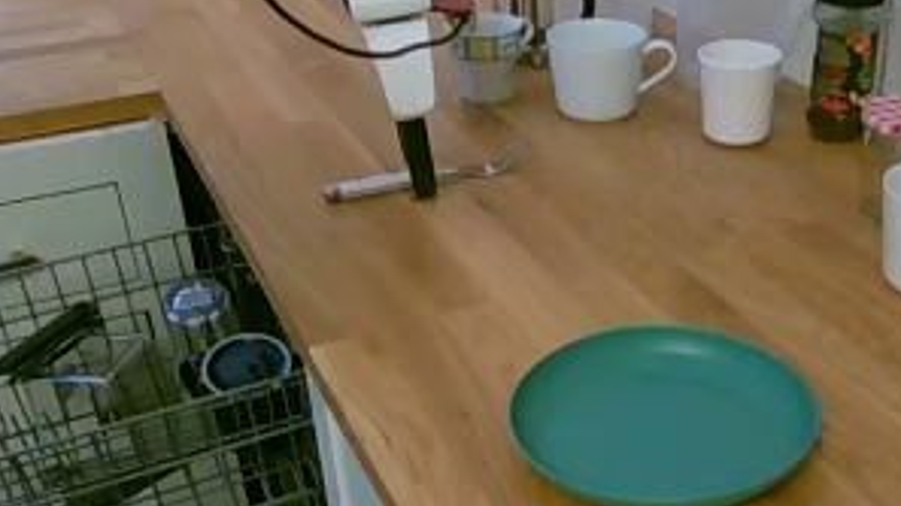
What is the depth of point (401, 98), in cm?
93.2
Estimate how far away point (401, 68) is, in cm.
92.2
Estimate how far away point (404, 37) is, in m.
0.92
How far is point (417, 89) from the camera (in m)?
0.93
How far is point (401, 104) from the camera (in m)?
0.93
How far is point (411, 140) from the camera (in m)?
1.00
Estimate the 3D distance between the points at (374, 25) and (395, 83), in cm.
4.6
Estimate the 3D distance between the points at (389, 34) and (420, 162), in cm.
13.4
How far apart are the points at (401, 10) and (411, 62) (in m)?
0.04
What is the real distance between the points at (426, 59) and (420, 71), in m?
0.01
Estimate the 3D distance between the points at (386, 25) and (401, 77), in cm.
4.1
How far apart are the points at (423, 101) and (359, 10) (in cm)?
8.4
